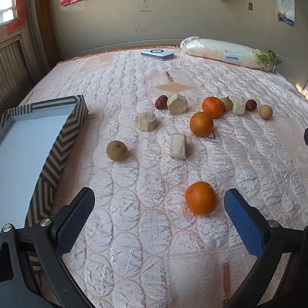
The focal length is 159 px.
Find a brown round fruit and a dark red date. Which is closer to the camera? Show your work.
Brown round fruit: pixel (116, 150), depth: about 17.1 cm
Dark red date: pixel (161, 102), depth: about 24.0 cm
Depths: 17.1 < 24.0
Answer: brown round fruit
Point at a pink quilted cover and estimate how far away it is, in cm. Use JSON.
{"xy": [151, 236], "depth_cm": 12.8}
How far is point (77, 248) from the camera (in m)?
0.12
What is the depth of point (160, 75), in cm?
33.5
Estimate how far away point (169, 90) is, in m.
0.29
